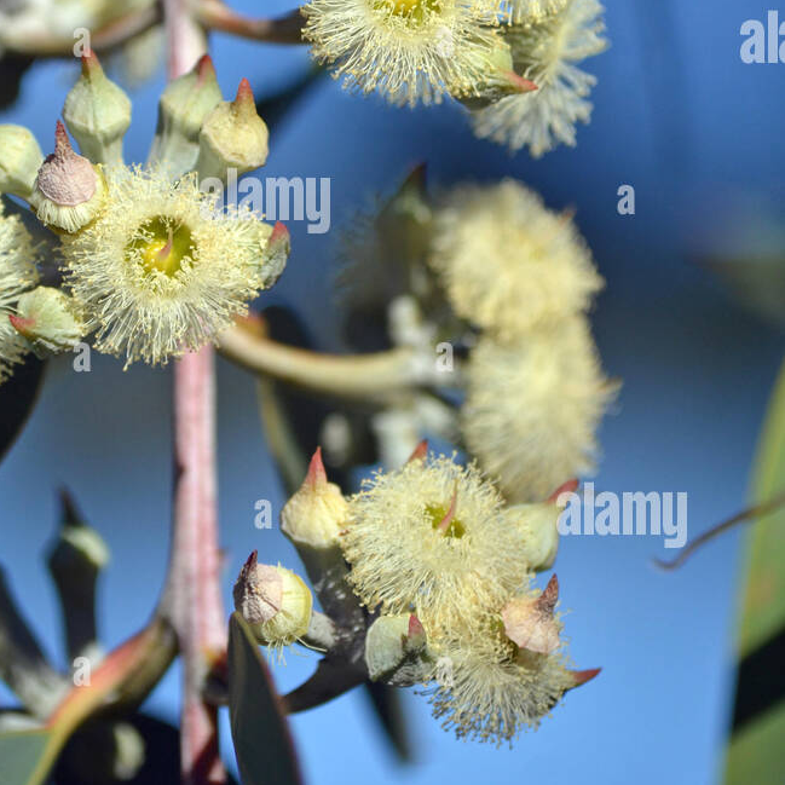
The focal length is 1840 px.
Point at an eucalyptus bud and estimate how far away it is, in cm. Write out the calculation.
Pixel: (184, 116)
Opposite edges: (166, 172), (207, 55)
Size in pixels = sqrt((207 - 166)**2 + (172 - 55)**2) = 124 px
Real size ~ 1.2 cm
Depth = focal length * real size / size in pixels = 1840 * 1.2 / 124 = 17.8 cm
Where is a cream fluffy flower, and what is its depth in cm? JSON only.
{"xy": [393, 4], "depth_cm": 17.0}
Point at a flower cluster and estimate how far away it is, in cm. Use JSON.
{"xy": [86, 240], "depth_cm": 16.7}
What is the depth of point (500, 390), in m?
0.210
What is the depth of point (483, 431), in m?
0.209
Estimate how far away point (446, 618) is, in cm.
17.0
